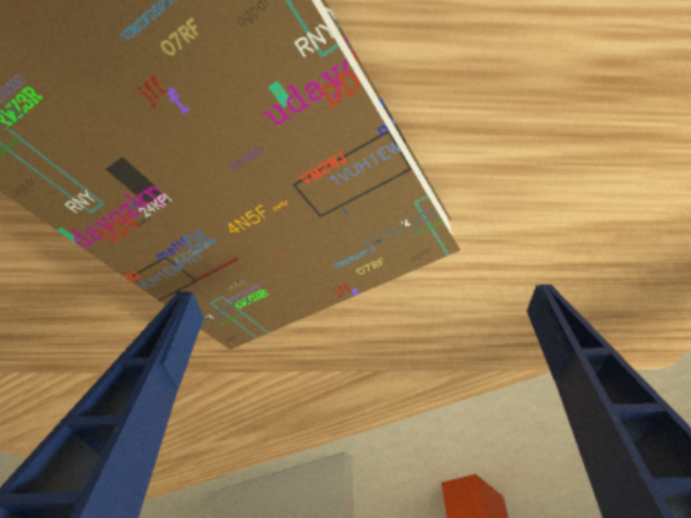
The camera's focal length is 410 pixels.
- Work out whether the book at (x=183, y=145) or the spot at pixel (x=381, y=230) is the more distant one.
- the spot at pixel (x=381, y=230)
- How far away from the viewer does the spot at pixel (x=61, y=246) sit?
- 24.9 centimetres
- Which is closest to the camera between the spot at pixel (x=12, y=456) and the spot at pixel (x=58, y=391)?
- the spot at pixel (x=58, y=391)
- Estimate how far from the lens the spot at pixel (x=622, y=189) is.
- 21.8 centimetres
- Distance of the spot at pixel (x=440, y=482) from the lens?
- 220.3 centimetres
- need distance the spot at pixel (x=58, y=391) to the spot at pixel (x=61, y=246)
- 17.9 centimetres
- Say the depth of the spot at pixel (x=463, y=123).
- 19.4 centimetres
